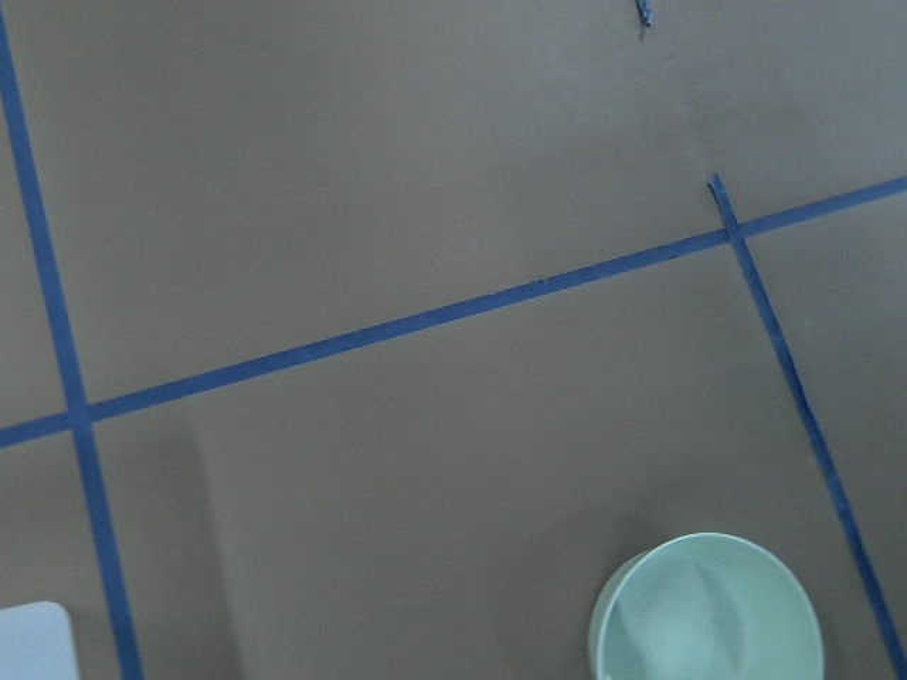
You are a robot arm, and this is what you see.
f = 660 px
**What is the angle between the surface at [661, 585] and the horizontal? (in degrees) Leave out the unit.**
5

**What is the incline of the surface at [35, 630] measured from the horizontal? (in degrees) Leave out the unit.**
3

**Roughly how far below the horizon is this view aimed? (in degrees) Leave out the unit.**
75

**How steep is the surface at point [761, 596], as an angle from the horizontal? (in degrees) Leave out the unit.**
64

